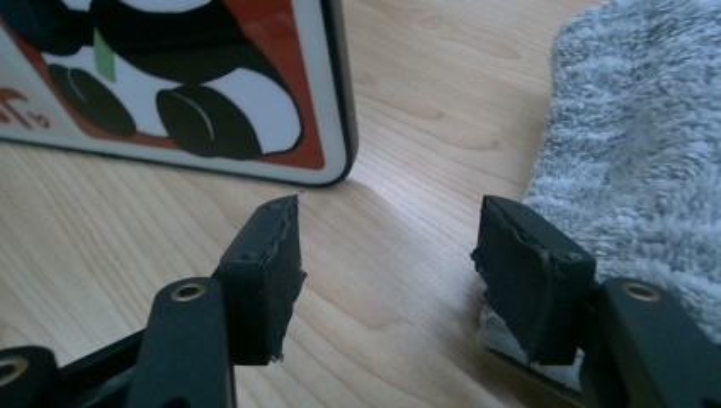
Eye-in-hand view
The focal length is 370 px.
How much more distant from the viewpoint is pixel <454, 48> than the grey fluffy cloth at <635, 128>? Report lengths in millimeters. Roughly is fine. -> 84 millimeters
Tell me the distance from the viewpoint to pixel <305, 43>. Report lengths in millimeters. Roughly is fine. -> 137 millimeters
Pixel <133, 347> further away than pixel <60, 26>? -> Nope
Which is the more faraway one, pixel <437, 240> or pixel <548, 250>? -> Pixel <437, 240>
